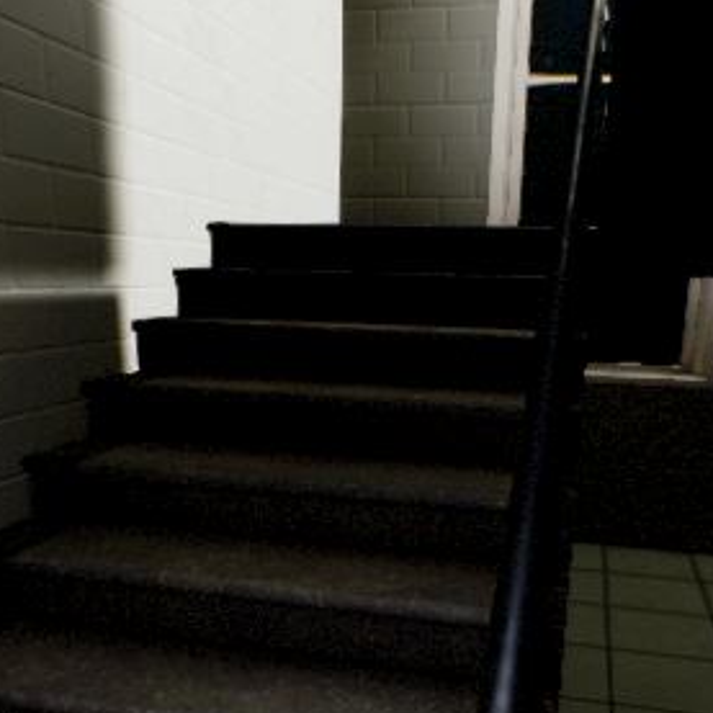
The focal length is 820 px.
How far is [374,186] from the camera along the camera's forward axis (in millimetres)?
5077

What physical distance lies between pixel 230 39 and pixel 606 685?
9.88 feet

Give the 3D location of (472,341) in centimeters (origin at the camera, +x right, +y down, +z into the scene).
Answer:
(36, -3, 255)

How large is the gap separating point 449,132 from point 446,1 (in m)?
0.68

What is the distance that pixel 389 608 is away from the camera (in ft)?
5.72

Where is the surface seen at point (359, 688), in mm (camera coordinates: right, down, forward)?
(6, 722, 1690)

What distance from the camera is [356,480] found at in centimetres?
211

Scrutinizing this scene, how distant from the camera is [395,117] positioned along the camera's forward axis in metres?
5.01

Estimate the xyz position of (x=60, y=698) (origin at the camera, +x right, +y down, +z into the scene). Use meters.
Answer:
(-0.61, 0.72, 1.65)

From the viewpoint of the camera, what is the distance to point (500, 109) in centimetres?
482

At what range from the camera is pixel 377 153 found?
5.05 meters

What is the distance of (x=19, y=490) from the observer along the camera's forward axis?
90.6 inches

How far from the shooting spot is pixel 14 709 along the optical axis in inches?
67.3

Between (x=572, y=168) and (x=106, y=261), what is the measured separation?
164 cm

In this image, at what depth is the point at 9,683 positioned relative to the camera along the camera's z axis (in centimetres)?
171
